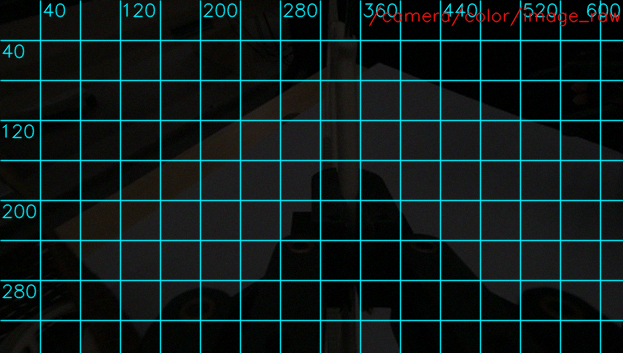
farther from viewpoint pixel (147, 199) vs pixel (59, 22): Pixel (59, 22).
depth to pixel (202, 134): 149.6 cm.
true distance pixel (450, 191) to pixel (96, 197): 132.5 cm.
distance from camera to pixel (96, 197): 125.4 cm.
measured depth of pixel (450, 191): 44.6 cm.
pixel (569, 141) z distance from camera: 50.9 cm.
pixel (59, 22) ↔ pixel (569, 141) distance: 146.7 cm.
